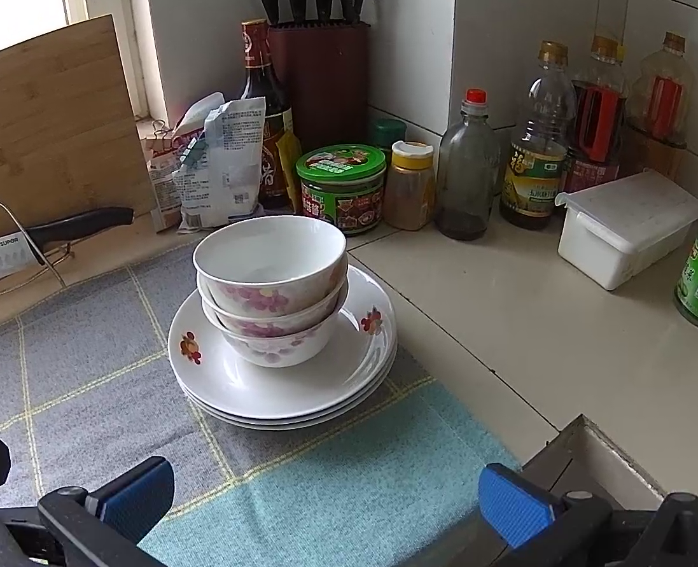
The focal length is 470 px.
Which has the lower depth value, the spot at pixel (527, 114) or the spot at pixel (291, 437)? The spot at pixel (291, 437)
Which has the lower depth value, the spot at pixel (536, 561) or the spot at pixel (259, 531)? The spot at pixel (536, 561)
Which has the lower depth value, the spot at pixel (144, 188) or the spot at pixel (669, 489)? The spot at pixel (669, 489)
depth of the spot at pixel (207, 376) ~351 mm
